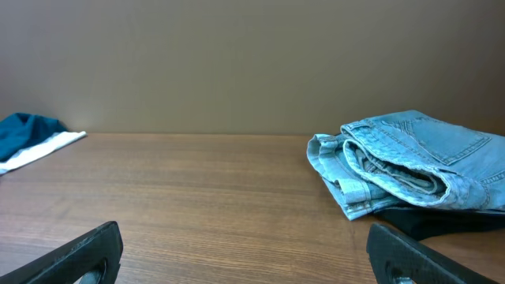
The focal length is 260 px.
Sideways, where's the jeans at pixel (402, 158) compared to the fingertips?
I'd say 212mm right.
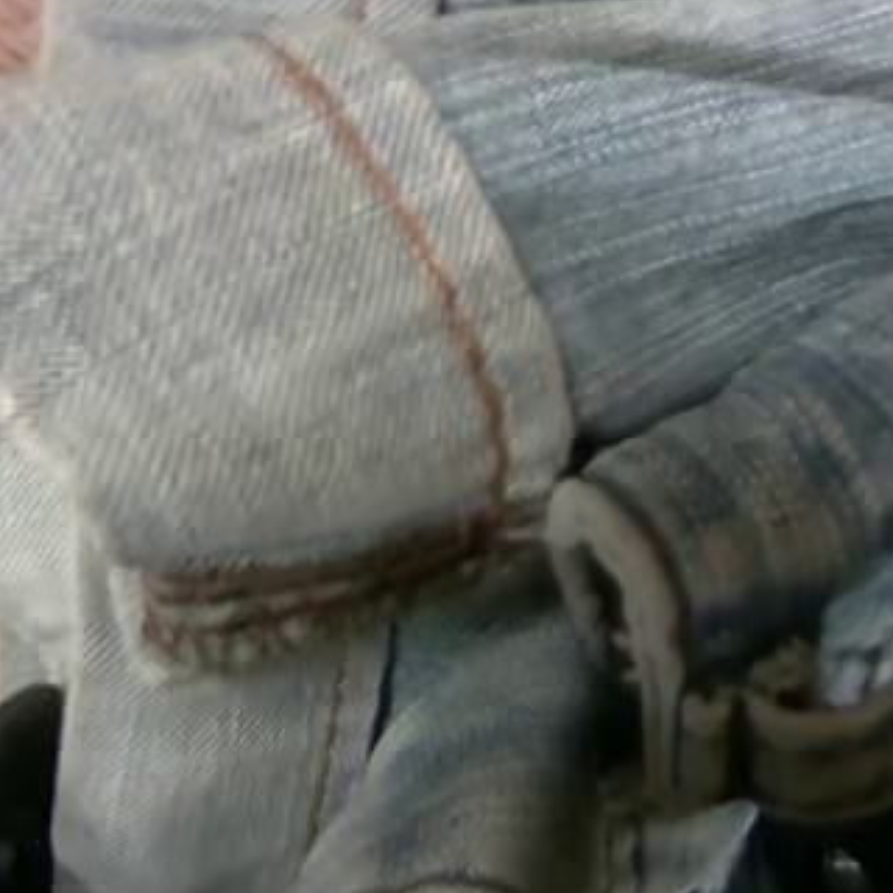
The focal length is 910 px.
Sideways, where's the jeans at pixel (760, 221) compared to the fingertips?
I'd say 30mm right.
